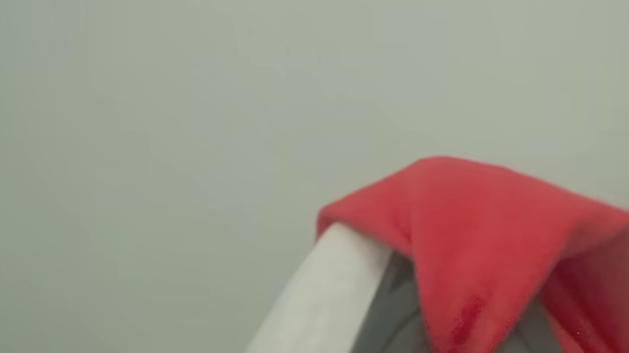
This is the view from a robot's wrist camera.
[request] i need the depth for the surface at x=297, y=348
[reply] 3.5 inches.
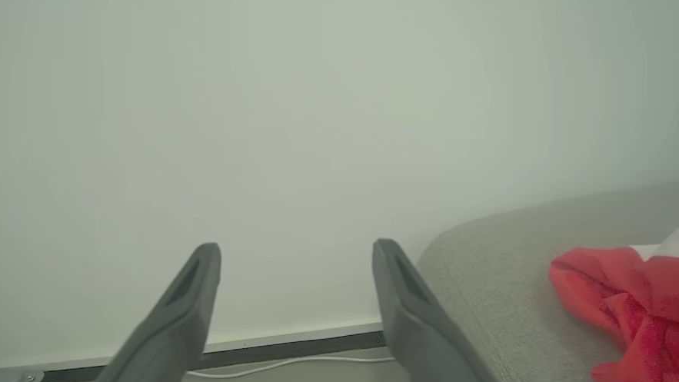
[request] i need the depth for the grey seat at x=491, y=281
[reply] 15.2 inches.
